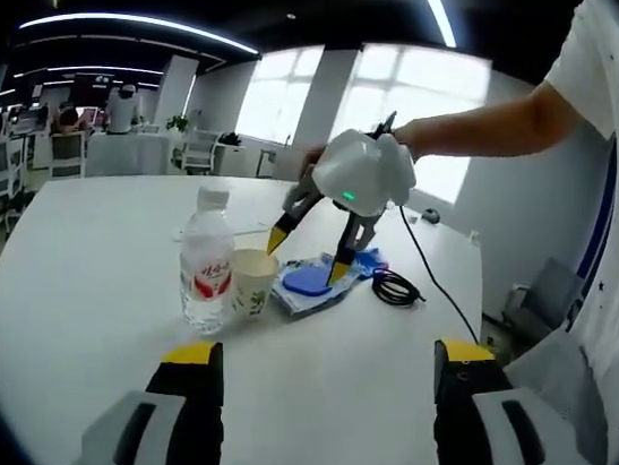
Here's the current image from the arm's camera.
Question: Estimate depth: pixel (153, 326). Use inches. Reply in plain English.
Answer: 9.1 in or so.

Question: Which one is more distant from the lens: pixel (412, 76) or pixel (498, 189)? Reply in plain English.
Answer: That's pixel (412, 76).

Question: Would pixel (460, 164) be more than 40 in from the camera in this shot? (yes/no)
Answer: yes

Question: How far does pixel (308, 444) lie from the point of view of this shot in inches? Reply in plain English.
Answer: Maybe 6.1 in.

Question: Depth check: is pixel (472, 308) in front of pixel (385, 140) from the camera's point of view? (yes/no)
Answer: no

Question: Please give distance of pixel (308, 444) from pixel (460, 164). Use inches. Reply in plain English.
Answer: About 100.9 in apart.

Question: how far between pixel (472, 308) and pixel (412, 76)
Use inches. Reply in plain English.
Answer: Roughly 108.8 in in a straight line.

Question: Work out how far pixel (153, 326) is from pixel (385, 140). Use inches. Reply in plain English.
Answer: Approximately 12.7 in.

